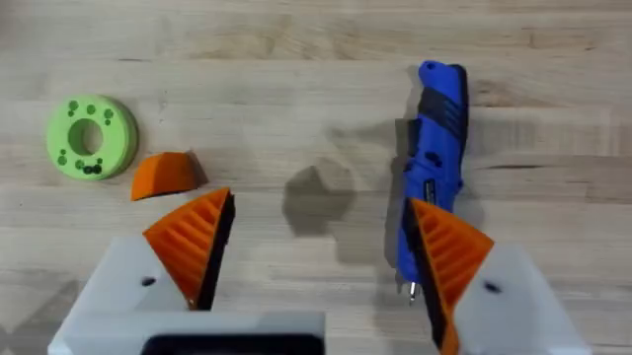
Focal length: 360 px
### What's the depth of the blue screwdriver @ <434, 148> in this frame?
Close to 32.5cm.

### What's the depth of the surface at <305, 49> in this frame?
Close to 36.8cm.

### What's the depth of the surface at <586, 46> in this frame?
Close to 34.9cm.

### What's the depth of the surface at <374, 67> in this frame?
Close to 36.4cm.

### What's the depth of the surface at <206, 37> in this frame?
Close to 37.5cm.

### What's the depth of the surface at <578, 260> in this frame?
Close to 35.7cm.

